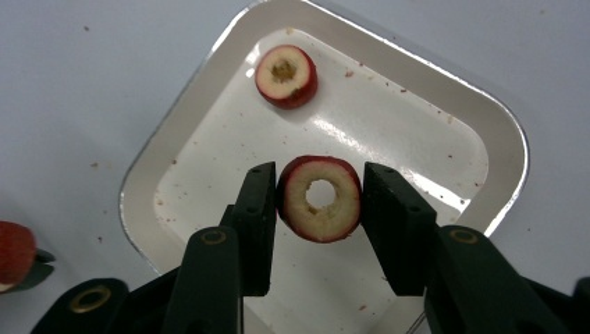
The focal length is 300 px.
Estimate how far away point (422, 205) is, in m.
0.07
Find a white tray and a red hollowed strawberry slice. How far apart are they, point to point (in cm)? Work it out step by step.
White tray: at (394, 114), depth: about 14.2 cm
Red hollowed strawberry slice: at (324, 224), depth: about 8.4 cm
Gap in the image plane: about 5.6 cm
Depth gap = 14.2 - 8.4 = 5.8 cm
Distance = sqrt(gap in the image plane^2 + depth gap^2) = sqrt(5.6^2 + 5.8^2) = 8.1 cm
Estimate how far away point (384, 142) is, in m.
0.14
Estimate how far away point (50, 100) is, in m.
0.21
